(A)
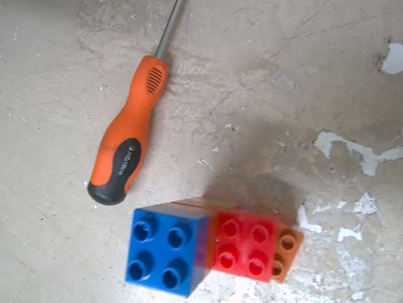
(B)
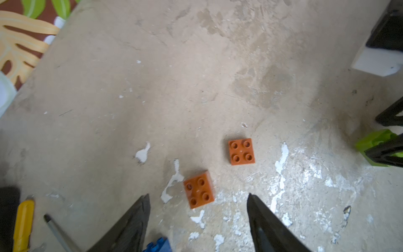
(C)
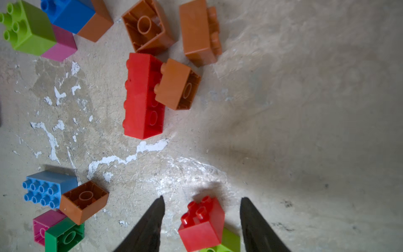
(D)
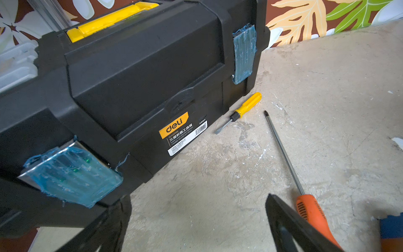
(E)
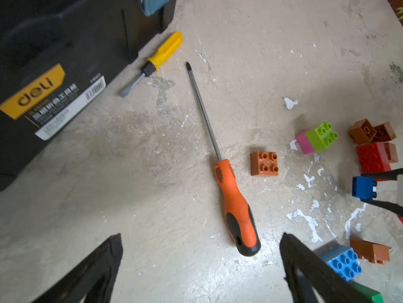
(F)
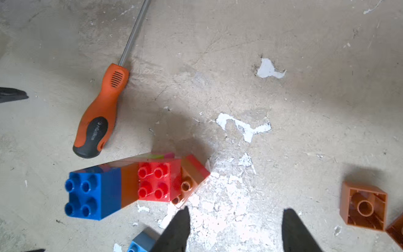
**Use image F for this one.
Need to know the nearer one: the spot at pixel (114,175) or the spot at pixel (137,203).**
spot at pixel (114,175)

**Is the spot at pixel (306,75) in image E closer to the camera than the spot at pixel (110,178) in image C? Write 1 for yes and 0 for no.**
0

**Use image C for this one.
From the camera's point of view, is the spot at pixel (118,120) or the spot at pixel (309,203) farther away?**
spot at pixel (118,120)

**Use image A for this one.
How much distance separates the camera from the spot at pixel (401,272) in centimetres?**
20

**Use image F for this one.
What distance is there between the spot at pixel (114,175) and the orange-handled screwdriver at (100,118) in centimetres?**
10

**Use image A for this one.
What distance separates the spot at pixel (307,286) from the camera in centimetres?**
21

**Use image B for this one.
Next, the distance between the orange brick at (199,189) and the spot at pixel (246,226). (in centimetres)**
9

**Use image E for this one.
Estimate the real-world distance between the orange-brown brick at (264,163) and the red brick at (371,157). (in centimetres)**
22

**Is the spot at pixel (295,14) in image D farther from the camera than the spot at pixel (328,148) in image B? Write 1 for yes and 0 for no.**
1

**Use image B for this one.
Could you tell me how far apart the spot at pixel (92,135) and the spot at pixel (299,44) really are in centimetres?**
39

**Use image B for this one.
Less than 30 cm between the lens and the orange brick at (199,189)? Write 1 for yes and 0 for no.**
1

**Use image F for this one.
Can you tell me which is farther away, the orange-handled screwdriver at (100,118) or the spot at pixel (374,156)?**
orange-handled screwdriver at (100,118)

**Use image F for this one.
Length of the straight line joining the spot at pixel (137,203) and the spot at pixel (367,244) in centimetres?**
25

